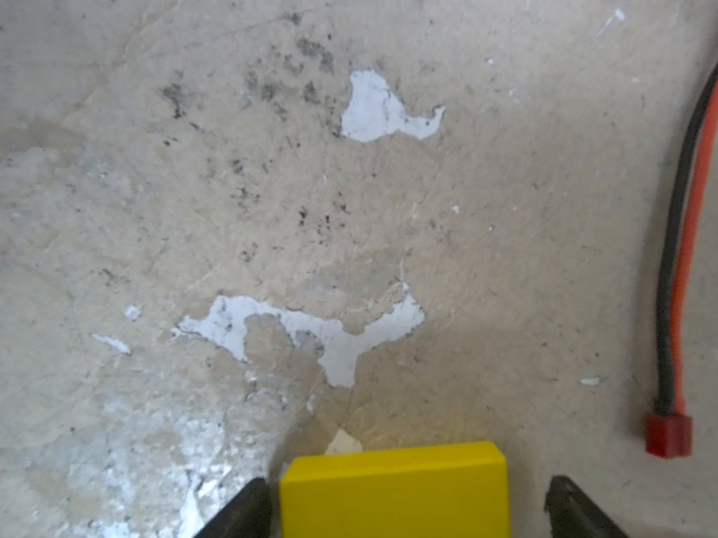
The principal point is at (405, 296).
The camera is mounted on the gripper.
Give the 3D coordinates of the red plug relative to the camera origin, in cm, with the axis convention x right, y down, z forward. (7.4, 3.4, 9.9)
